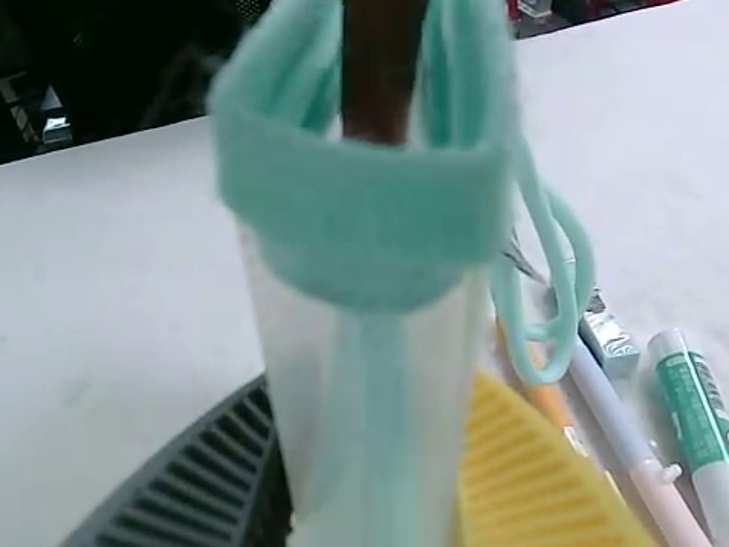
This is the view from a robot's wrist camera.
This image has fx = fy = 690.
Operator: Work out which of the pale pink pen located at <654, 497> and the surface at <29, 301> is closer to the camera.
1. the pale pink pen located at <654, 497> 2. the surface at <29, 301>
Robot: 1
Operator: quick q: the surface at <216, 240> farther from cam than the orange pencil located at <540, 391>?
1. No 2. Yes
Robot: 2
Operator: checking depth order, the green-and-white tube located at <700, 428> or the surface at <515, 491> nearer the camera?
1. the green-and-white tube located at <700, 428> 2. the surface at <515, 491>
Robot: 2
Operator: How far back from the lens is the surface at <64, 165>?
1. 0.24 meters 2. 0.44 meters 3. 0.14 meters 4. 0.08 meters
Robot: 2
